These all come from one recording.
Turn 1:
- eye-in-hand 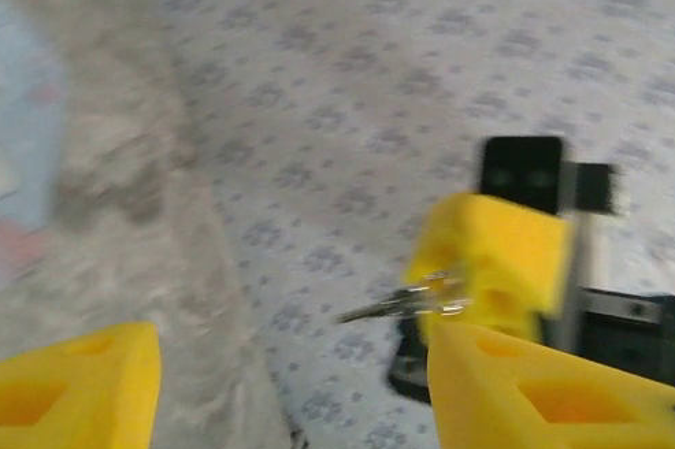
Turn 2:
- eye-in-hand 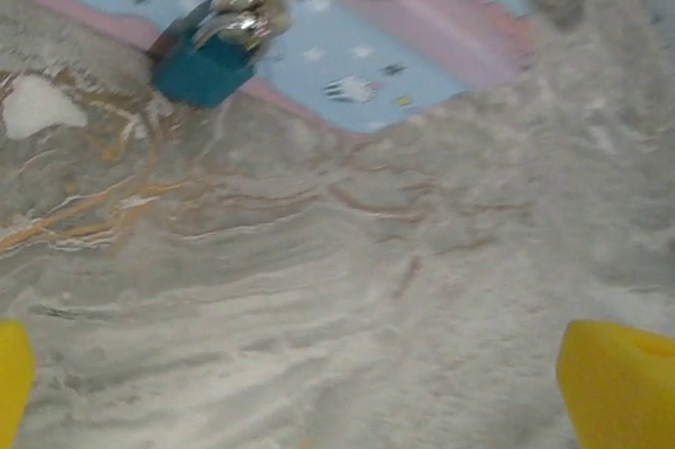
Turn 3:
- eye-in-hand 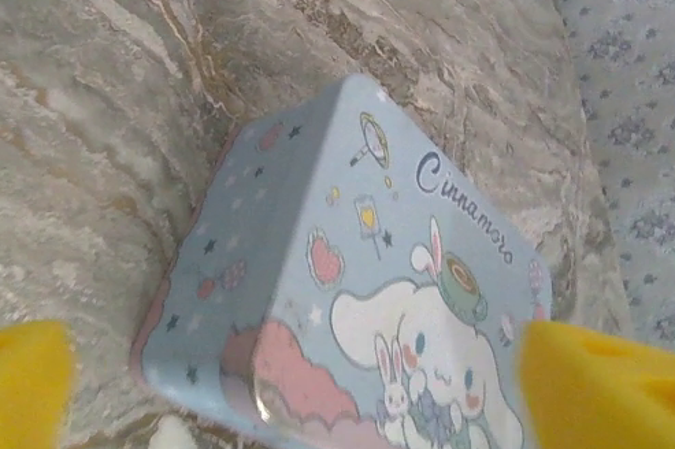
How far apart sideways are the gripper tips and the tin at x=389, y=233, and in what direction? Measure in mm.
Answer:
Something like 35 mm to the right.
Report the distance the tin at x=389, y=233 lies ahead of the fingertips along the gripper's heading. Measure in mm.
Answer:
Approximately 96 mm.
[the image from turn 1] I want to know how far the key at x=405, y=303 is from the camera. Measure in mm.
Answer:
Depth: 189 mm.
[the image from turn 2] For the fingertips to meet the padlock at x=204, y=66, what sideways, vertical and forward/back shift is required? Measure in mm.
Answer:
Shift 26 mm to the left, 26 mm up and 85 mm forward.
